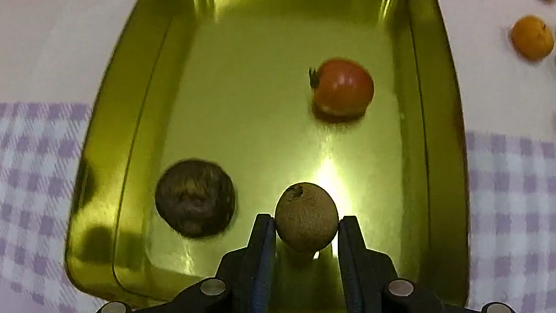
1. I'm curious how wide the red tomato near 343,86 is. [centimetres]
3.3 centimetres
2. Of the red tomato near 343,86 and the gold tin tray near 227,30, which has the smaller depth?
the red tomato
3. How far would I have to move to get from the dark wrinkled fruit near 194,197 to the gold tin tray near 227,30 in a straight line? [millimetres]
121 millimetres
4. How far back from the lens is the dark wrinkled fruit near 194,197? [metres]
0.145 metres
